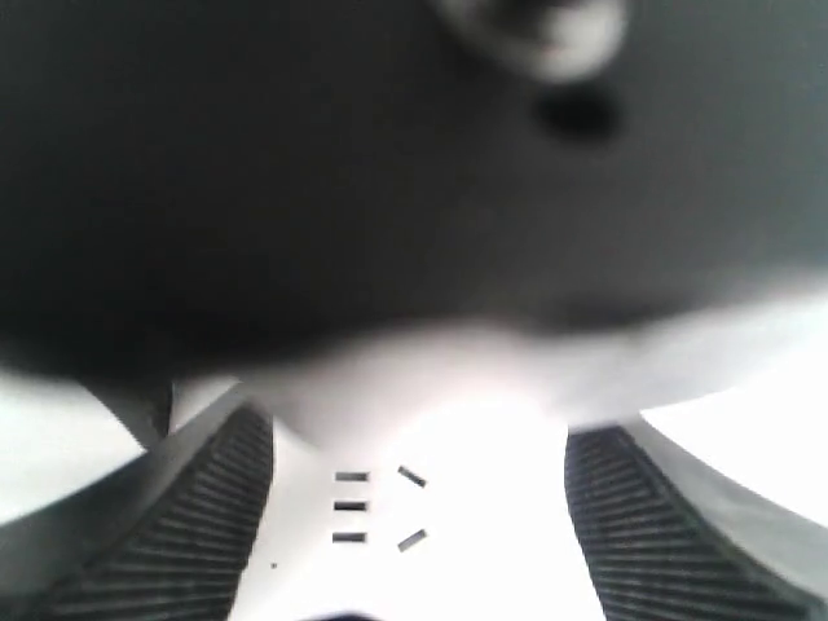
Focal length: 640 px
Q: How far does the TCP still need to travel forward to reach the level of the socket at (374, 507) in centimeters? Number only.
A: 2.0
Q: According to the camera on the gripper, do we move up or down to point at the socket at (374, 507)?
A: down
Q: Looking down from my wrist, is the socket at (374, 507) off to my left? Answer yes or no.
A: Yes
